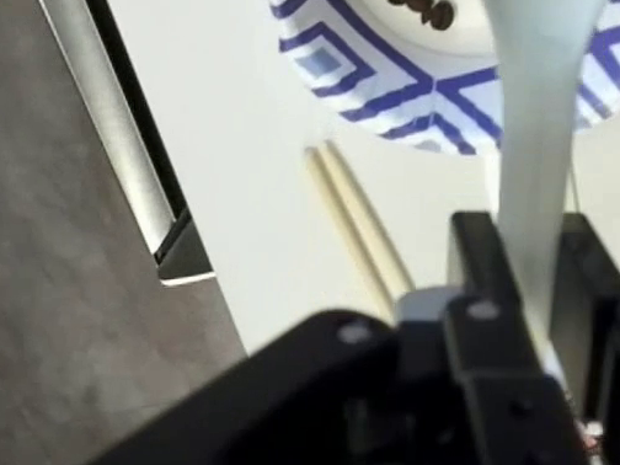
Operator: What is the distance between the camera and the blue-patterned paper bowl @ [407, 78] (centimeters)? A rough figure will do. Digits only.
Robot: 30
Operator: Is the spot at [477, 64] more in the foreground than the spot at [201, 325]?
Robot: Yes.
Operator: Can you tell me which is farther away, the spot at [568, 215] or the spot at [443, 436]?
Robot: spot at [568, 215]
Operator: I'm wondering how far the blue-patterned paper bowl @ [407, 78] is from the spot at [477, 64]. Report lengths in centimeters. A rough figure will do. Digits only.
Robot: 3
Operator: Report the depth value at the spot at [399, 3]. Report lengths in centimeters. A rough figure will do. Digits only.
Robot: 31
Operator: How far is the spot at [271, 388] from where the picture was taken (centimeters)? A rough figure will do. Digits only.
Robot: 11
